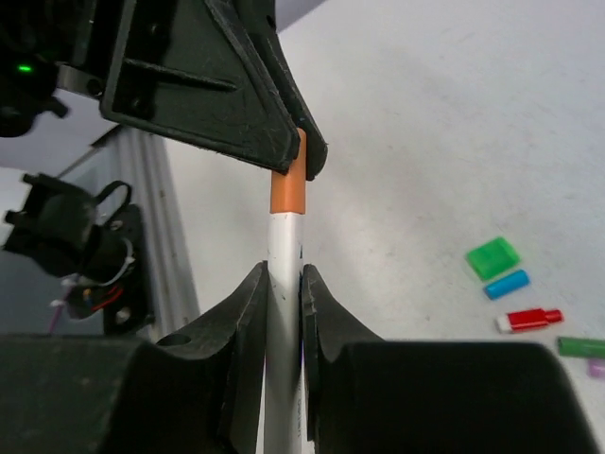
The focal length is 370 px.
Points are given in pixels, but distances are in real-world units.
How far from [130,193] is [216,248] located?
209 mm

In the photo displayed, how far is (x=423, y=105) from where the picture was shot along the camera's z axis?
402 mm

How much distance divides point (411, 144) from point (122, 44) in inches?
12.11

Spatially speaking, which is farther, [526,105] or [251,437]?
[526,105]

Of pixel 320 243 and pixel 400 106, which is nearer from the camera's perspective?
pixel 320 243

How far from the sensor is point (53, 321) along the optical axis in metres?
0.487

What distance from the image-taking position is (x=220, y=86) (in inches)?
5.08

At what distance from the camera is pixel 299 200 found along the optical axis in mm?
127

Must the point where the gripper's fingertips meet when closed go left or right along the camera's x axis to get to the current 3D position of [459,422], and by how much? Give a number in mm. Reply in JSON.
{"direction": "right", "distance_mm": 19}

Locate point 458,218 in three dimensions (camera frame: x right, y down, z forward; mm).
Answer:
(138, -12, 326)

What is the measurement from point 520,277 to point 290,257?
0.226 meters

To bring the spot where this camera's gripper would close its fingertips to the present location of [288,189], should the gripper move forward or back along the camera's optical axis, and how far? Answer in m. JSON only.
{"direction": "back", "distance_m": 0.023}

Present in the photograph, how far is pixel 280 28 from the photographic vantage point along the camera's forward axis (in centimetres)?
60.4

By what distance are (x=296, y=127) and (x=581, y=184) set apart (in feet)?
0.913

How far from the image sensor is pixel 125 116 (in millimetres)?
138

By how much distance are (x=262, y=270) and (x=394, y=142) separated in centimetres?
30.5

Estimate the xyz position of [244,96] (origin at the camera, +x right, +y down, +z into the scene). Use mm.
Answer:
(-20, -46, 125)

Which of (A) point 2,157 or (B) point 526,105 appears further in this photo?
(A) point 2,157

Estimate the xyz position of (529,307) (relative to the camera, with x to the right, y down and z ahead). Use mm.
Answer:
(168, 56, 271)

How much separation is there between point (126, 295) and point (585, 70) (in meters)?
0.540

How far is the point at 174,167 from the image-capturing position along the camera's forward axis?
0.543m

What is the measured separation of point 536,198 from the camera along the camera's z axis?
306mm

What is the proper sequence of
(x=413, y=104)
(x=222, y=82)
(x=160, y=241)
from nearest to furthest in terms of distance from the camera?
(x=222, y=82) → (x=413, y=104) → (x=160, y=241)

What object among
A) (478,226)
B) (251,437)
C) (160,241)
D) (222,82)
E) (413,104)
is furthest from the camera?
(160,241)

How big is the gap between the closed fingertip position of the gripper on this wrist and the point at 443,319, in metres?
0.192

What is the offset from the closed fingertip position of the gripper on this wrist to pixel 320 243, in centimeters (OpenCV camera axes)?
(2.5, -0.6, 22.4)

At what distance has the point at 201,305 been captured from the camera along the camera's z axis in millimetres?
400
